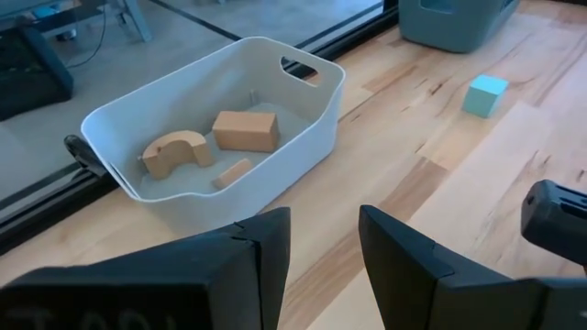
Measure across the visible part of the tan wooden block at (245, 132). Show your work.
Actual size ≈ 3.9 cm
Opposite edges: (245, 150), (247, 112)
Size in the image = √((247 - 245)² + (150 - 112)²) = 38 px
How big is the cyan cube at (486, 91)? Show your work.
Actual size ≈ 4.2 cm
Opposite edges: (477, 114), (492, 77)
Size in the image = √((492 - 477)² + (114 - 77)²) = 40 px
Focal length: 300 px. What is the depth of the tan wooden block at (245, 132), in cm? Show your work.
Distance = focal length · actual size / size in the image = 300 · 3.9 / 38 = 30.8 cm
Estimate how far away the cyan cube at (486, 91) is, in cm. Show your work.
Distance = focal length · actual size / size in the image = 300 · 4.2 / 40 = 31.5 cm
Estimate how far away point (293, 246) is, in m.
0.239
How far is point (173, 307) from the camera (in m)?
0.036
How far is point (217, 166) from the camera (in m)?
0.297
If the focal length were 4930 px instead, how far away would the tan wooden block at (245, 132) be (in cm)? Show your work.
Distance = focal length · actual size / size in the image = 4930 · 3.9 / 38 = 506.0 cm
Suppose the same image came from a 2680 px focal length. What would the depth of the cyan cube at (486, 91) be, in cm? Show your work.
Distance = focal length · actual size / size in the image = 2680 · 4.2 / 40 = 281.4 cm
